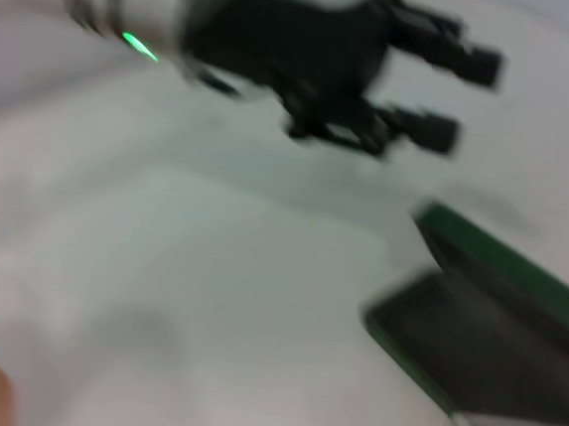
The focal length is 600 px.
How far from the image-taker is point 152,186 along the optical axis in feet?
1.746

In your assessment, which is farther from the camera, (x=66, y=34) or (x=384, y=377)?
(x=66, y=34)

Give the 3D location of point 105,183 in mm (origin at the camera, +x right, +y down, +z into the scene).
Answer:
(-163, -27, 548)

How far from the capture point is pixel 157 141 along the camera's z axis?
580 mm

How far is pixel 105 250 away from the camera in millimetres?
484

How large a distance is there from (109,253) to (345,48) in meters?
0.261

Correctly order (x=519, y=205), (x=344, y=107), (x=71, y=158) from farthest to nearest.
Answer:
(x=71, y=158), (x=519, y=205), (x=344, y=107)

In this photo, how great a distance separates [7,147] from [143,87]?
0.152 metres

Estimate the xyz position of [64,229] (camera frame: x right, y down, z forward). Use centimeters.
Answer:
(-18.7, 1.4, 51.2)

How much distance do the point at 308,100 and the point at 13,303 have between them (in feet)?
0.946

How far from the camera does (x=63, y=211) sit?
1.737 ft

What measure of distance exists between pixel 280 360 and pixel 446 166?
0.681 ft

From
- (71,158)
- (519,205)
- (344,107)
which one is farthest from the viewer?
(71,158)

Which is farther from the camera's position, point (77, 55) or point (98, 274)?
point (77, 55)

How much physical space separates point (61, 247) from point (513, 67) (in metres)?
0.427

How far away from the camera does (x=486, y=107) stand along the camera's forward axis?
0.520 meters

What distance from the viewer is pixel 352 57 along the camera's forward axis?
0.326 m

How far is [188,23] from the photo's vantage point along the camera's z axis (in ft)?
1.112

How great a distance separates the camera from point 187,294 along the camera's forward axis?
435 millimetres

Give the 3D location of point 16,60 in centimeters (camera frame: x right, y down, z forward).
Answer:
(-30.5, -17.4, 69.2)

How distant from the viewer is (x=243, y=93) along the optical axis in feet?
1.997

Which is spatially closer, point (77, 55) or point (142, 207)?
point (142, 207)

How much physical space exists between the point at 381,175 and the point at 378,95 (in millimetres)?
111
